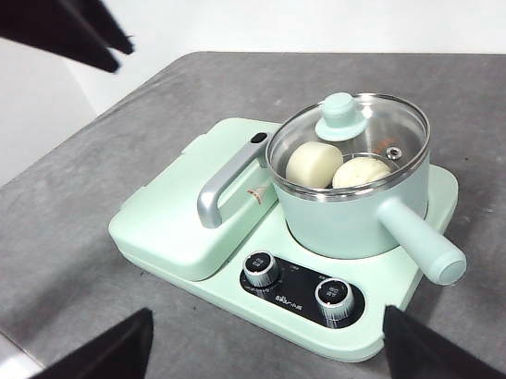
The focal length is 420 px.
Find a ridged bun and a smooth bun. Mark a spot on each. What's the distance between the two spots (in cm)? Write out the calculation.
Ridged bun: pixel (362, 171), depth ≈ 40.2 cm
Smooth bun: pixel (314, 164), depth ≈ 43.0 cm
Gap in the image plane ≈ 4.4 cm
Depth gap = 43.0 - 40.2 = 2.8 cm
Distance = √(gap in the image plane² + depth gap²) = √(4.4² + 2.8²) = 5.2 cm
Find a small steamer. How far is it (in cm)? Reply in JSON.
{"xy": [351, 217], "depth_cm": 37.2}
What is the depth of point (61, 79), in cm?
156.6
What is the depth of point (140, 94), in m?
1.016
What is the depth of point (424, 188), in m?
0.394
